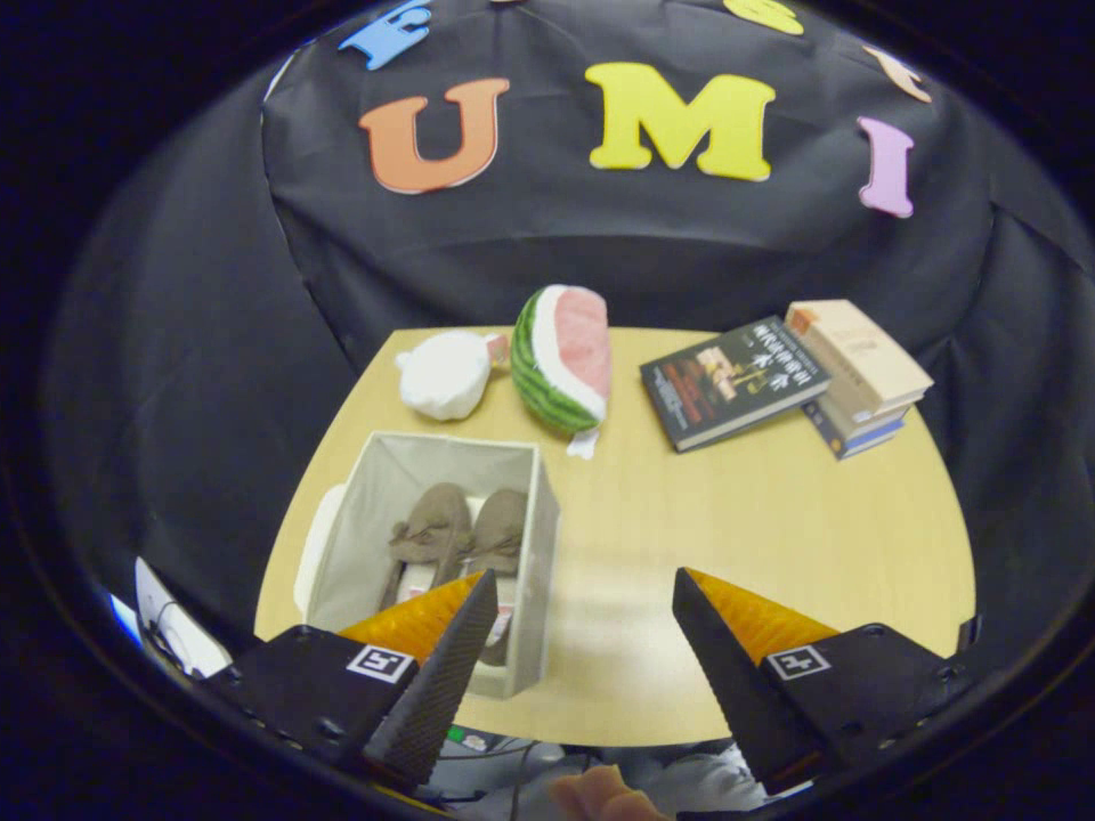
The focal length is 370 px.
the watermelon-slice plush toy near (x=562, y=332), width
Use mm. about 138 millimetres
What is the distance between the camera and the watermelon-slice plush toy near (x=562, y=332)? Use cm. about 51 centimetres
